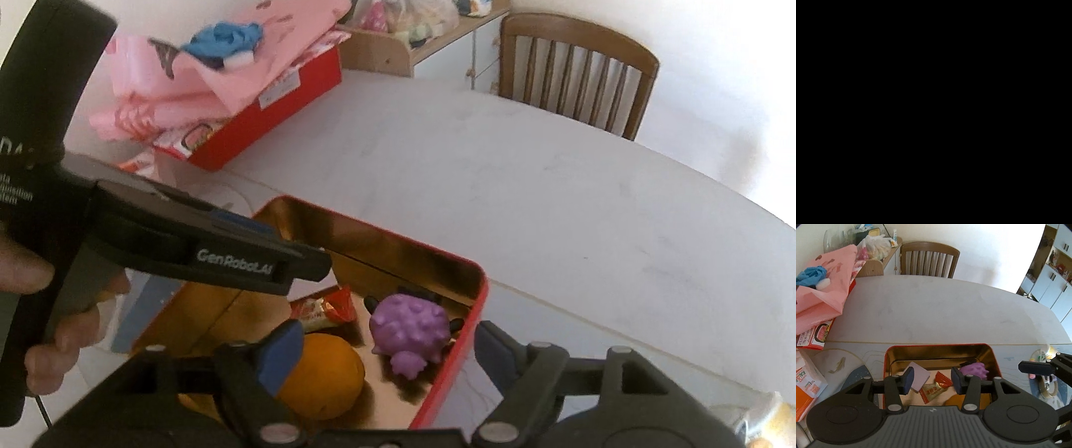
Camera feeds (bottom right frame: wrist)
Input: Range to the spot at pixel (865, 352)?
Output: The spot at pixel (865, 352) lies at roughly 0.245 m from the camera.
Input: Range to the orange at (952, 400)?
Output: The orange at (952, 400) lies at roughly 0.168 m from the camera.
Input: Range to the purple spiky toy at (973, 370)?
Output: The purple spiky toy at (973, 370) lies at roughly 0.197 m from the camera.
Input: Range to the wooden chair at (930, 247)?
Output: The wooden chair at (930, 247) lies at roughly 0.802 m from the camera.
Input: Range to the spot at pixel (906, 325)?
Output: The spot at pixel (906, 325) lies at roughly 0.303 m from the camera.
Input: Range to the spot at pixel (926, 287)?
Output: The spot at pixel (926, 287) lies at roughly 0.411 m from the camera.
